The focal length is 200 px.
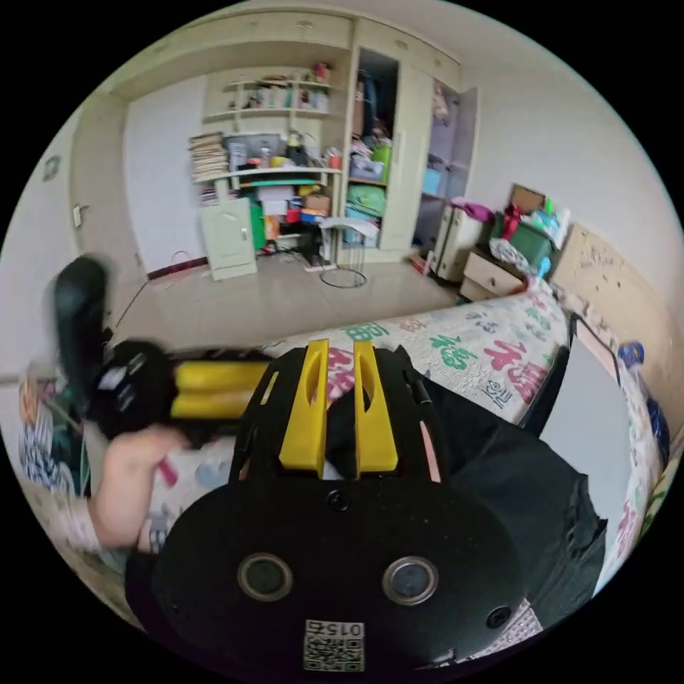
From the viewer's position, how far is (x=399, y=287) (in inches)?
97.16

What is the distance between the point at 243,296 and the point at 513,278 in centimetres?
283.4

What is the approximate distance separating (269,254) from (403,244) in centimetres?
219.1

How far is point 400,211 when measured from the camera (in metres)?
2.544

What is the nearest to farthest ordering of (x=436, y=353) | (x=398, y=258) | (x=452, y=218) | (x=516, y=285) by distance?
(x=436, y=353) → (x=516, y=285) → (x=452, y=218) → (x=398, y=258)

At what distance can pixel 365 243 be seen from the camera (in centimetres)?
287.1

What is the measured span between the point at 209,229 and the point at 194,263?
1.199 metres

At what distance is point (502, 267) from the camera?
1.524 m

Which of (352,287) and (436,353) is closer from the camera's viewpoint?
(436,353)

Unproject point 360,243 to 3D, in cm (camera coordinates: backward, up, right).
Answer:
(-291.3, 164.6, 29.6)

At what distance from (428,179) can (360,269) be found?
76.52 inches

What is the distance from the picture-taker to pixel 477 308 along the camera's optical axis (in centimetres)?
85.6

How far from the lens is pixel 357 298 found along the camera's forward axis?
2173 mm

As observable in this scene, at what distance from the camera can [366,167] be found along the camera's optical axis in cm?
204.6

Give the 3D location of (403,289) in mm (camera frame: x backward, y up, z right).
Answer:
(-2428, 742, 785)

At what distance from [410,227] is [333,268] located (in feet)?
4.818

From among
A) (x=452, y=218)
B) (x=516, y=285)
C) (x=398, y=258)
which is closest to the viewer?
(x=516, y=285)

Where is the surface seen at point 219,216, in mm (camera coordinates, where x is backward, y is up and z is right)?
(-1886, 1607, -1512)

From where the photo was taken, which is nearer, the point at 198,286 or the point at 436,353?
the point at 436,353

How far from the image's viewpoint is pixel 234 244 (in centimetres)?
217.8

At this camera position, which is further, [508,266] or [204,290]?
[204,290]

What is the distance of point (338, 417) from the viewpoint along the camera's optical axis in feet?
1.264

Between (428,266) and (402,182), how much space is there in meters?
1.329
